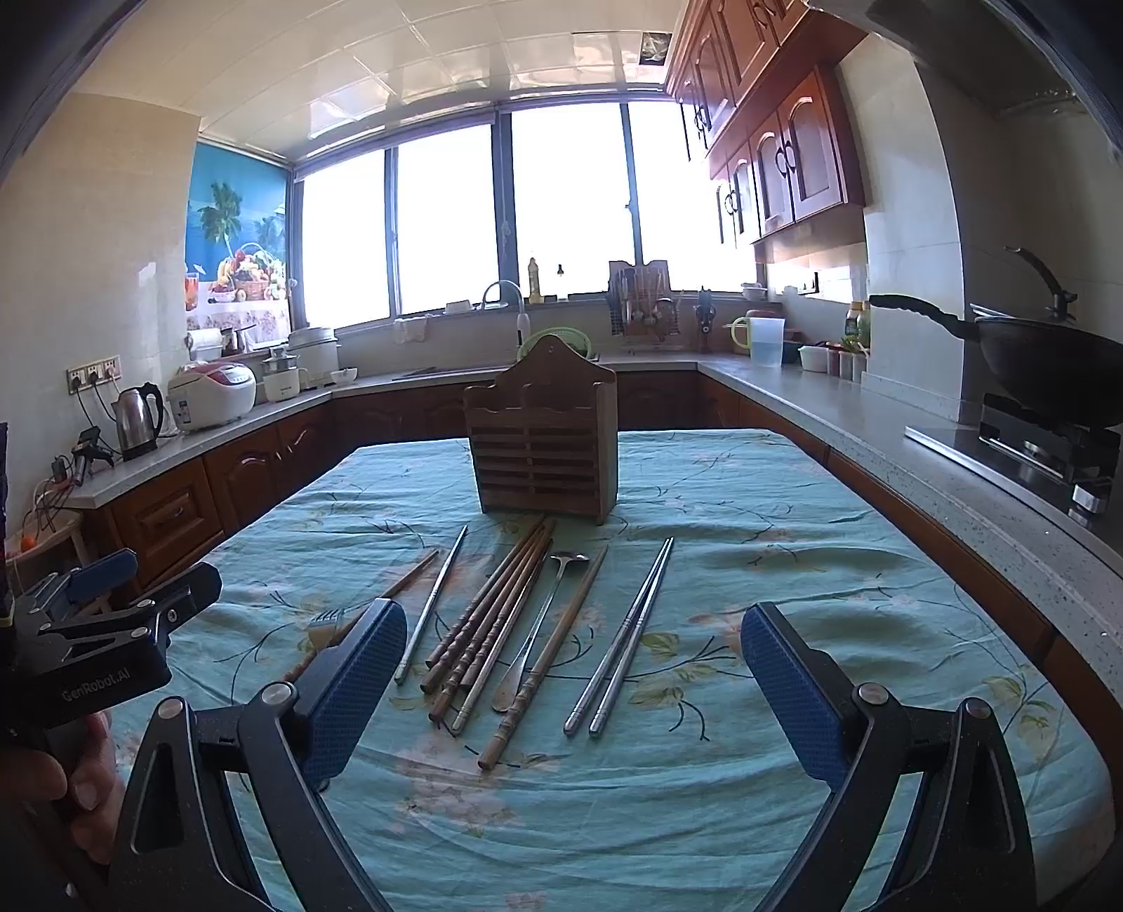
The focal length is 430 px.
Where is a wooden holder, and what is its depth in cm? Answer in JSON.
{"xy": [544, 426], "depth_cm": 40.8}
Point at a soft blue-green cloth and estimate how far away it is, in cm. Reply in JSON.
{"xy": [692, 802], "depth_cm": 14.6}
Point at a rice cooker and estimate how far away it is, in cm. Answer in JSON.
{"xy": [212, 393], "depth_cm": 98.3}
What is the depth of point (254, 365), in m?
1.521
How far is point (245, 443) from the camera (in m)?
1.044
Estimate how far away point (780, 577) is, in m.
0.305
